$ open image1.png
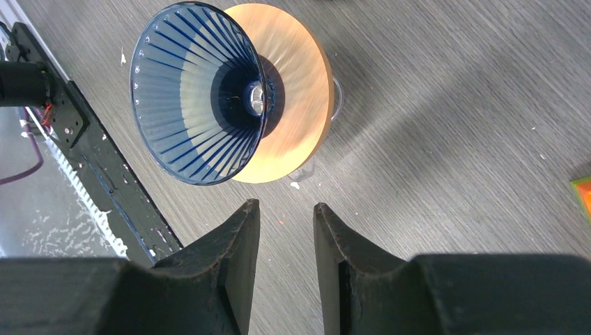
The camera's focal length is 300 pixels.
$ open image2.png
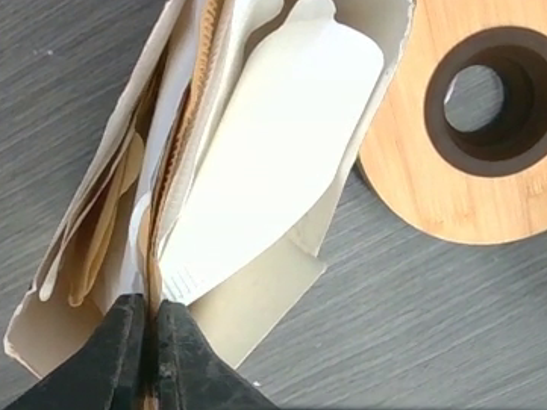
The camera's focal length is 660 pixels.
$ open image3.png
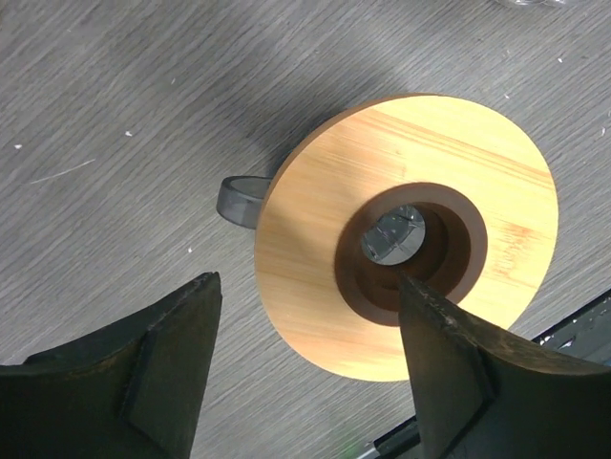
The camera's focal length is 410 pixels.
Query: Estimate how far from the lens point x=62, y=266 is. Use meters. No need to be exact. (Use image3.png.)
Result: 0.24 m
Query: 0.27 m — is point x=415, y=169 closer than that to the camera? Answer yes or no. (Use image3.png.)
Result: yes
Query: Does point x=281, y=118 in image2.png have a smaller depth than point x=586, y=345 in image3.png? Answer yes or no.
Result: yes
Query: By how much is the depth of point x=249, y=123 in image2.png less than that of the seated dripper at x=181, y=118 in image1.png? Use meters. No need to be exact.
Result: 0.06 m
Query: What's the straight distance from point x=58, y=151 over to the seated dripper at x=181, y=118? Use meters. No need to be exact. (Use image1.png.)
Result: 0.41 m
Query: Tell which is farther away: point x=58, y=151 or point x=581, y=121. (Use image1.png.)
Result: point x=58, y=151
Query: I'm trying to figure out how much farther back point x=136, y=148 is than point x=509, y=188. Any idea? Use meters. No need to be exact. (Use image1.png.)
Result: 0.17 m
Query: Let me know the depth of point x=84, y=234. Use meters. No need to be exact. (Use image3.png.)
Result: 0.24 m
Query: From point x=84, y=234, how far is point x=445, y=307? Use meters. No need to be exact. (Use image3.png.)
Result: 0.21 m
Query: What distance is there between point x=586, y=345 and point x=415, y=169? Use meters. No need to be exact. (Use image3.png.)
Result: 0.27 m
